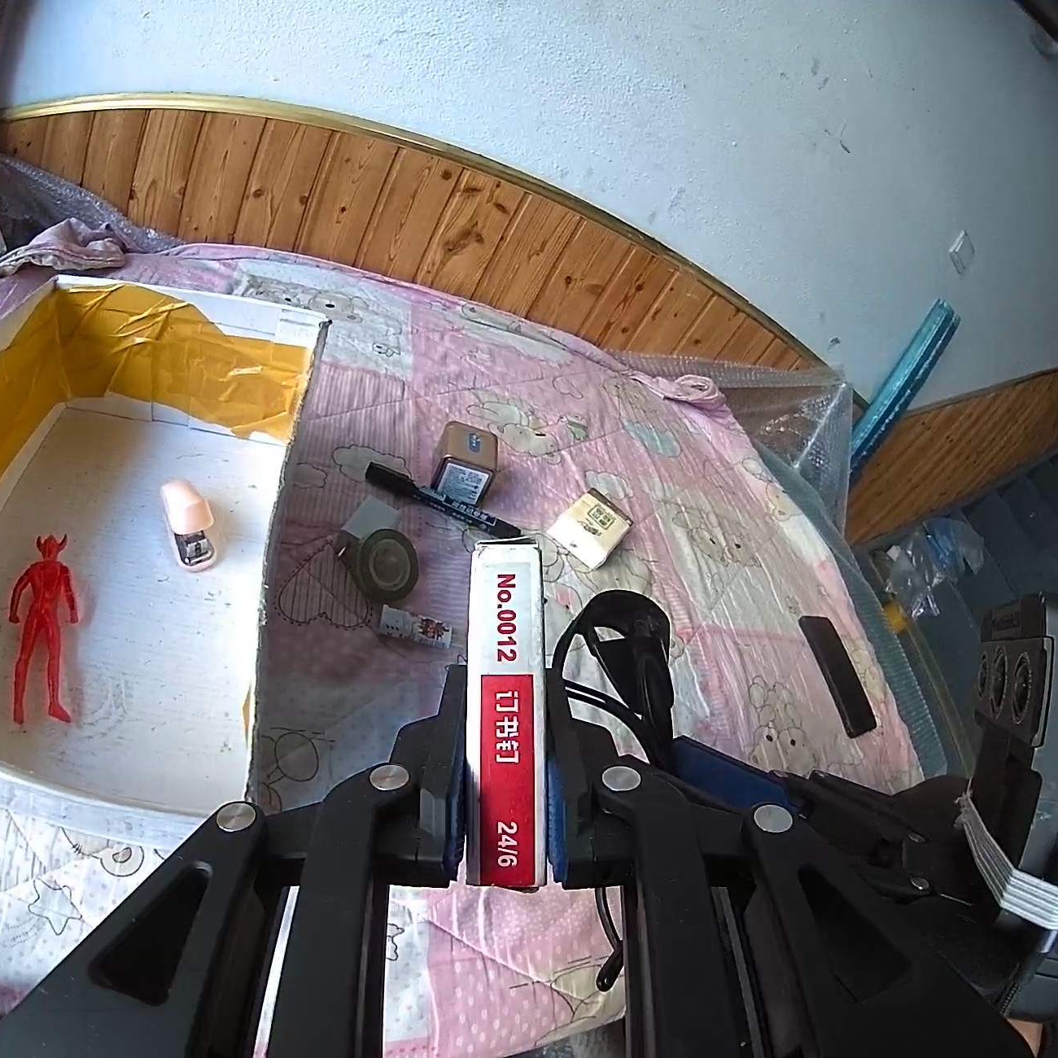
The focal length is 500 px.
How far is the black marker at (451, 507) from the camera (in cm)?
40.3
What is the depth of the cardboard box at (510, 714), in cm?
9.2
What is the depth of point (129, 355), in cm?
26.9
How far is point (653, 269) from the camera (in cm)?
67.5
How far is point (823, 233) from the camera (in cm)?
61.7
